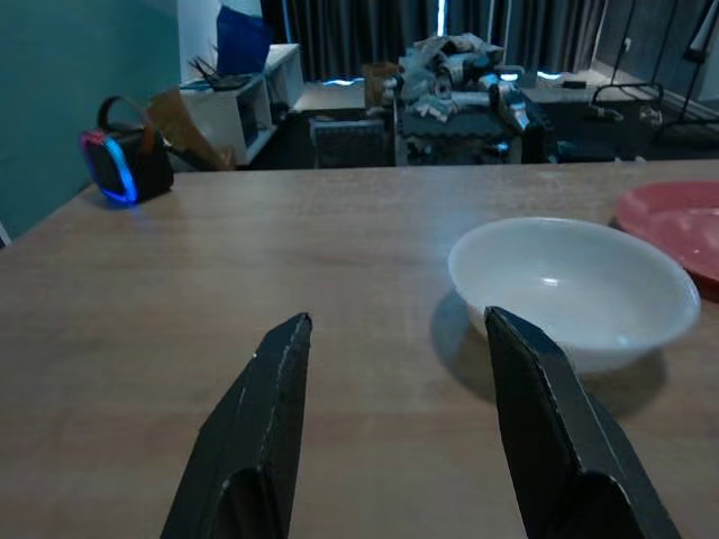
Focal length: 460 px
The spot at pixel (263, 434) appears at a camera distance of 0.070 m.
Of the spot at pixel (106, 476) and the spot at pixel (538, 172), the more remote from the camera is the spot at pixel (538, 172).
Comparing how far the spot at pixel (460, 100) and the spot at pixel (63, 504) are from the camera, the nearer is the spot at pixel (63, 504).
The estimated depth of the spot at pixel (591, 180) from the camera is 0.508 m.
Looking through the camera, the spot at pixel (200, 471) is about 0.068 m away.
